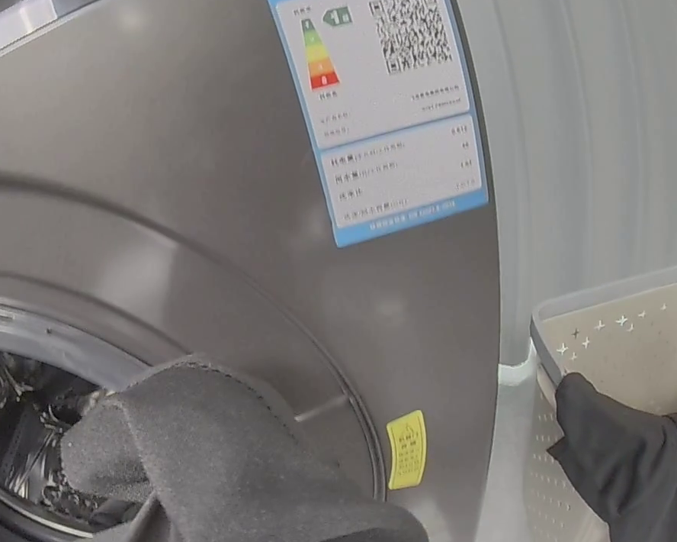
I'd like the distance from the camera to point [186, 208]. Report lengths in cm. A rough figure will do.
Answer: 14
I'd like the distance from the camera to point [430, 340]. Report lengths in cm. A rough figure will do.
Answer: 18
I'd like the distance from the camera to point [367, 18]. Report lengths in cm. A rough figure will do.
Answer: 13
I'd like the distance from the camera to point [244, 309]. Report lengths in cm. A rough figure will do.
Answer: 16
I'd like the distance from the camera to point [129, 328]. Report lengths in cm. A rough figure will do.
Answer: 16
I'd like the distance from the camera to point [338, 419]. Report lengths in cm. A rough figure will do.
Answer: 20
